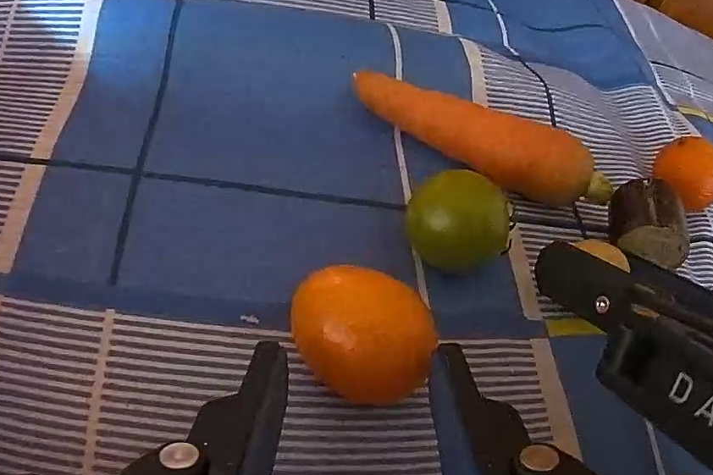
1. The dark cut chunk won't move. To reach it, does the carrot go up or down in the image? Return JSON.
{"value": "down"}
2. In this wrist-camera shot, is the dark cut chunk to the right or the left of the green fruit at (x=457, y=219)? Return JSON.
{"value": "right"}
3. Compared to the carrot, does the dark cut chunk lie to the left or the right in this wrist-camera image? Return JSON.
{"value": "right"}
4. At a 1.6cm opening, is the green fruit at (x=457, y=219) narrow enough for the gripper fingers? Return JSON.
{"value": false}
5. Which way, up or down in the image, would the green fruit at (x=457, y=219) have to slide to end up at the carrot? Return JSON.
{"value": "up"}
